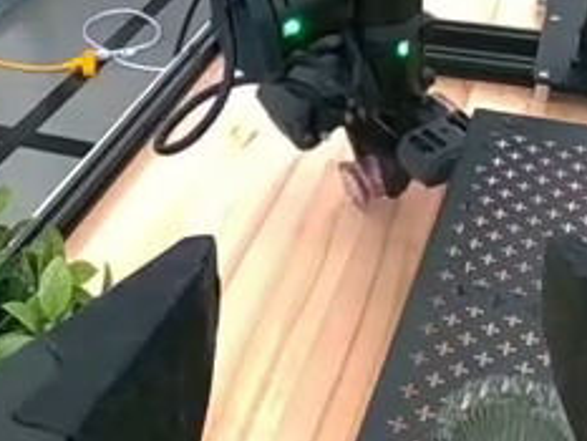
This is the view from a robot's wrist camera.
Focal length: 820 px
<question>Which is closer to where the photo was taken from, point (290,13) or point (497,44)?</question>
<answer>point (290,13)</answer>
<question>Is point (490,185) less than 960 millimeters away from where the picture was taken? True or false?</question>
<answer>true</answer>
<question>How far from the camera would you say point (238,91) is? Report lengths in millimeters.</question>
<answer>approx. 752 millimeters</answer>
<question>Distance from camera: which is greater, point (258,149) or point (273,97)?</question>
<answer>point (258,149)</answer>
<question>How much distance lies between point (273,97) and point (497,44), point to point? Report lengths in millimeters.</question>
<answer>approx. 358 millimeters</answer>
